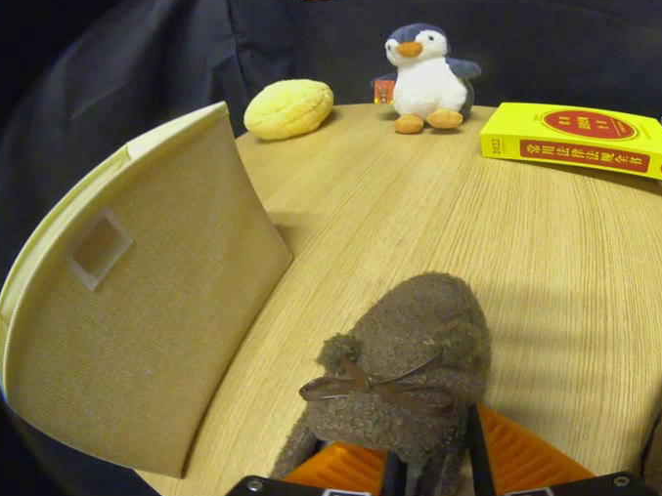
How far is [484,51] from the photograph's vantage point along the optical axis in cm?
50.7

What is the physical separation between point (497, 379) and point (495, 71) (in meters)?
0.683

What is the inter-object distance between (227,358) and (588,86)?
2.505 feet

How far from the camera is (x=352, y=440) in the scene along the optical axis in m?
0.098

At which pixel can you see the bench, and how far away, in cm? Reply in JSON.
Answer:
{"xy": [583, 259], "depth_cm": 21.2}

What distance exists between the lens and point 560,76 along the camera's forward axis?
438 mm

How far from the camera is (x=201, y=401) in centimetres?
21.0

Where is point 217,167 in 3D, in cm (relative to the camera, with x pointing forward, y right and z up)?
(21.2, -8.4, 6.5)

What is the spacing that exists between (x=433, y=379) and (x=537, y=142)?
34.9 centimetres

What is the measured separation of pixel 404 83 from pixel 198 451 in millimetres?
585

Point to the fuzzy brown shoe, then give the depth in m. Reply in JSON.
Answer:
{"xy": [398, 376], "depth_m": 0.113}

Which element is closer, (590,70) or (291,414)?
(291,414)

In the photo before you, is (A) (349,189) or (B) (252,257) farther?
(A) (349,189)

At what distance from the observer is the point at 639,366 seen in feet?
0.422

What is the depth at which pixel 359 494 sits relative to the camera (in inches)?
2.43

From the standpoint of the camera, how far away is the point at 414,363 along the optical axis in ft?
0.383

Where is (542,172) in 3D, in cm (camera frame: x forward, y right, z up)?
(31.3, 24.1, 11.3)

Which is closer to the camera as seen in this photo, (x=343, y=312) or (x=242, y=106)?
(x=343, y=312)

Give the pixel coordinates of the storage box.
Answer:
(133, 308)

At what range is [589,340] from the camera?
0.529ft
